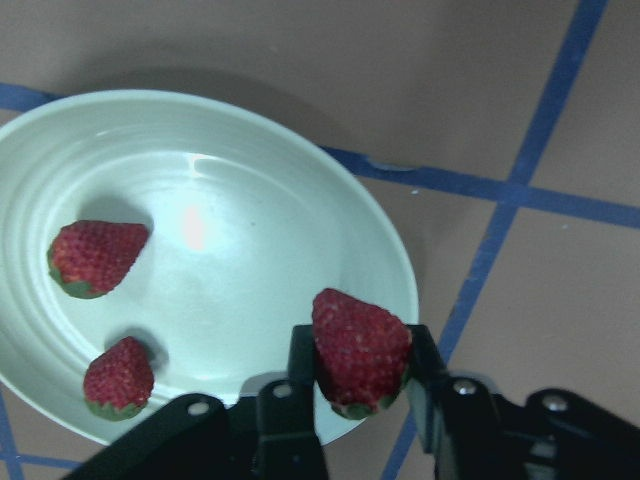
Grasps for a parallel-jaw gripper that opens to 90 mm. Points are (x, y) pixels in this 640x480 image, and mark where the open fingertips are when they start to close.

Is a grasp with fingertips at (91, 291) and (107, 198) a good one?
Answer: Yes

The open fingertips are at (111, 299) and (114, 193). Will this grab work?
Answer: Yes

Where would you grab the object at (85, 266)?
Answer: [[39, 209], [153, 282]]

